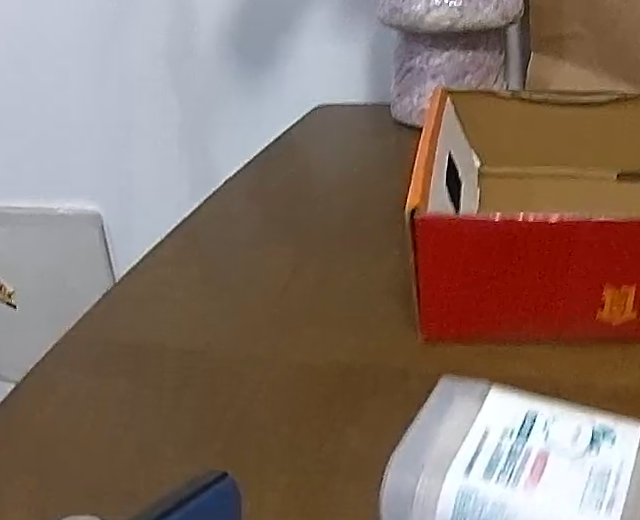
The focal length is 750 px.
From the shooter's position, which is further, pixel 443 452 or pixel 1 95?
pixel 1 95

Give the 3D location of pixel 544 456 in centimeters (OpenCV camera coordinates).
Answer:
(7.0, 6.3, 22.4)

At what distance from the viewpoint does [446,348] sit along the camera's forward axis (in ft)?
1.18

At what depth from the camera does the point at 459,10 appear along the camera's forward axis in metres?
0.60

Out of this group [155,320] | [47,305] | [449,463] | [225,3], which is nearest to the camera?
[449,463]

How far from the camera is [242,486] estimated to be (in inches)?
11.48

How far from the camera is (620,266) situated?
12.69 inches

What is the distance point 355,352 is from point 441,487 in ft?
0.50

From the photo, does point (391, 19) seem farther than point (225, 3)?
No

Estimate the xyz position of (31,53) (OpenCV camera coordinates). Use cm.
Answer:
(-39.7, -27.3, 92.8)

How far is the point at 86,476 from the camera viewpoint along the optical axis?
12.03 inches

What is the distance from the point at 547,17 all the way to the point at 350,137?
0.21 meters

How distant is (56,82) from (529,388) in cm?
81.2

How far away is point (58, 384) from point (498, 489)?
24.7 centimetres

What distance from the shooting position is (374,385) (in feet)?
1.12

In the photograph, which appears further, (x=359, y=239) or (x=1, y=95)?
(x=1, y=95)

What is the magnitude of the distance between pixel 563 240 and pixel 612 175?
0.24 m

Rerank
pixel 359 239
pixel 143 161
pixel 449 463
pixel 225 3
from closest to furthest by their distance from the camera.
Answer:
1. pixel 449 463
2. pixel 359 239
3. pixel 225 3
4. pixel 143 161

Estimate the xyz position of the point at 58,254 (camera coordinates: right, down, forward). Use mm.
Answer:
(-388, -11, 1055)

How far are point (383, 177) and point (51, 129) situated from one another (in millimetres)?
593

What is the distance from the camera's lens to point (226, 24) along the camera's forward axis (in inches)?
32.10

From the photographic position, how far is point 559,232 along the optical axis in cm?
32.0

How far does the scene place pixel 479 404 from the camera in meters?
0.25
